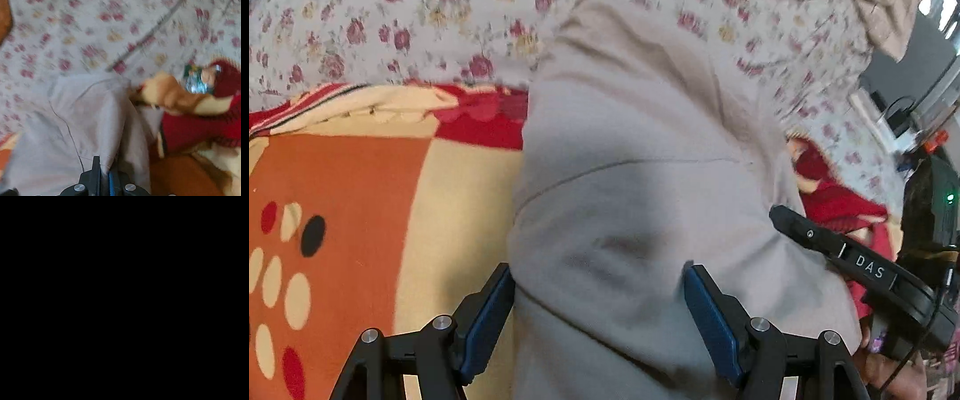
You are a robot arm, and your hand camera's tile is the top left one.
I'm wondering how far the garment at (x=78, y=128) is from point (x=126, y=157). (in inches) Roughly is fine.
2 inches

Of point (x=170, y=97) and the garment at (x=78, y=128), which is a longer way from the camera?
point (x=170, y=97)

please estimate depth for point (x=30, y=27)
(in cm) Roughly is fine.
28 centimeters

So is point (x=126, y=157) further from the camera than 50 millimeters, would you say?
yep

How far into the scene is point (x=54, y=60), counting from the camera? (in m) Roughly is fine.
0.28 meters

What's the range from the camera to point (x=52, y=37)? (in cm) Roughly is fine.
28 centimeters

